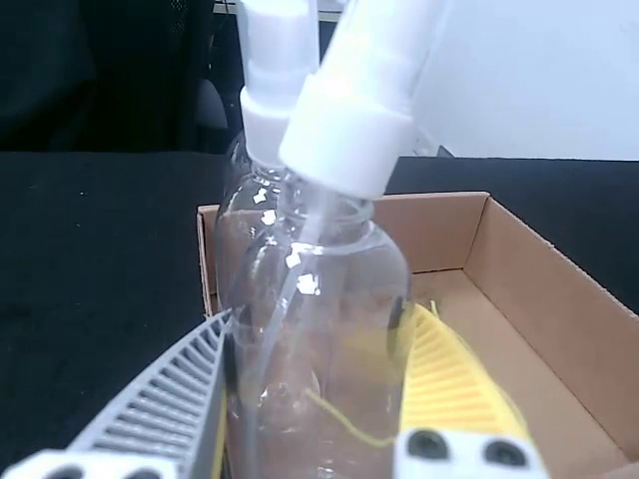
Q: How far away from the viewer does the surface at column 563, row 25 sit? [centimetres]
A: 85.8 cm
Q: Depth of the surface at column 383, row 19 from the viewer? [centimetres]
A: 7.4 cm
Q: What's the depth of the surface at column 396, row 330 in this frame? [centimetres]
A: 10.1 cm
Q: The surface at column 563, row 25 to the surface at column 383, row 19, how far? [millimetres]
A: 981 mm
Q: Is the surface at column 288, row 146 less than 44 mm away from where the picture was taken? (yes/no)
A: no
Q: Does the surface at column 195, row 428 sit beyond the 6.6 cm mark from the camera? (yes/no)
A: yes
